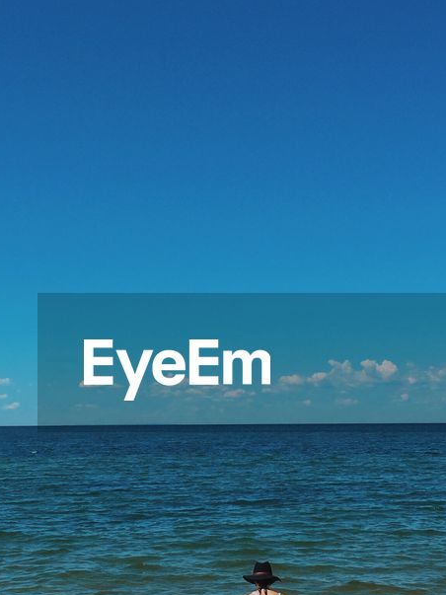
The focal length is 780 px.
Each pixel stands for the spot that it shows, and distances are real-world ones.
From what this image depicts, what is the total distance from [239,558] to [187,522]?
23.0ft

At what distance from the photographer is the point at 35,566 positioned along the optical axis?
1922cm

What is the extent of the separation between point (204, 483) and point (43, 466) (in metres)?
22.5

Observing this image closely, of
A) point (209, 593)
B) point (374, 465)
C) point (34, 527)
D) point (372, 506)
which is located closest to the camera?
point (209, 593)

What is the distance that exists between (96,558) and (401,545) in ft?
28.6

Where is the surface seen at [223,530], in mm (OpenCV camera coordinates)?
(10, 7657, 24890)

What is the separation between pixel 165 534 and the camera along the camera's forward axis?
2409cm

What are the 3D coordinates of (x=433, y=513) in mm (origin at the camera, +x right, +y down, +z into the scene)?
(7856, 8210, 29149)

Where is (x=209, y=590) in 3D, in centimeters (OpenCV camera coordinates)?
(-29, 652, 1676)

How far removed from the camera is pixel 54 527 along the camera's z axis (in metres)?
25.9

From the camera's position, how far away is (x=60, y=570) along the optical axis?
18672 millimetres

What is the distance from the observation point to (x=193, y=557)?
2030 cm

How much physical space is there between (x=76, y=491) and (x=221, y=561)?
20.5 meters

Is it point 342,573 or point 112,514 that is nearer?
point 342,573

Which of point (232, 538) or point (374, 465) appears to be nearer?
point (232, 538)

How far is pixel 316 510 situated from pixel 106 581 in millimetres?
14705

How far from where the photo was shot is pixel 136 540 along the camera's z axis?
22.9 metres

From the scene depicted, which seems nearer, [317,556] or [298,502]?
[317,556]

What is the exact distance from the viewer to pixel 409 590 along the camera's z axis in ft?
55.1

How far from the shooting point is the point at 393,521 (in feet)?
88.4

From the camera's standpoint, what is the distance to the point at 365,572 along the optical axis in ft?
60.8

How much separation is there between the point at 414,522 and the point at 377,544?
479cm

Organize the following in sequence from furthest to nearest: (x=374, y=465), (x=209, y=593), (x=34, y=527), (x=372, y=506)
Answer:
(x=374, y=465) → (x=372, y=506) → (x=34, y=527) → (x=209, y=593)
